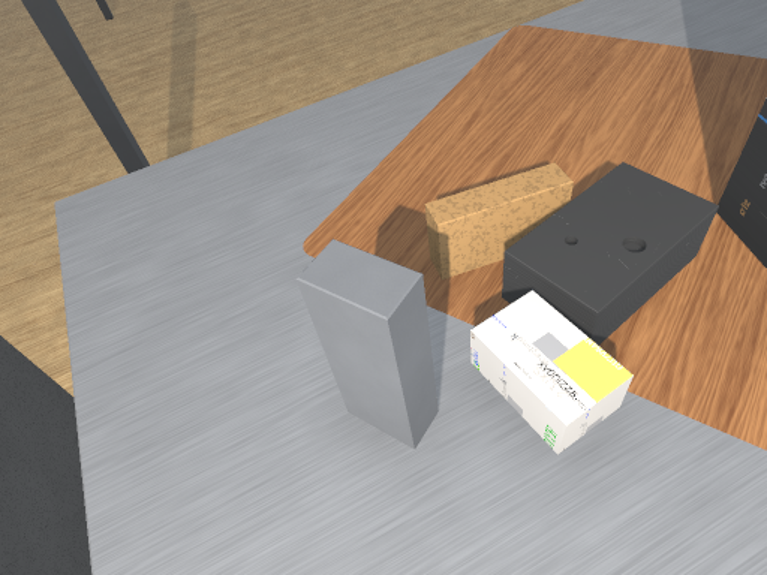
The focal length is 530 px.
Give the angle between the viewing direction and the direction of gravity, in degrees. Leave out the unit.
41
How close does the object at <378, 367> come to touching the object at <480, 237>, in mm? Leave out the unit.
95
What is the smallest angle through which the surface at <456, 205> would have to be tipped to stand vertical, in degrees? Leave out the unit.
90
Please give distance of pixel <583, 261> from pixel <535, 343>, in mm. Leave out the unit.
64
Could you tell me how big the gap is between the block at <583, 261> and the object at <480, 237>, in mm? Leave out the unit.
6
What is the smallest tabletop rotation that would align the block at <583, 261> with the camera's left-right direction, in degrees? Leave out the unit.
39
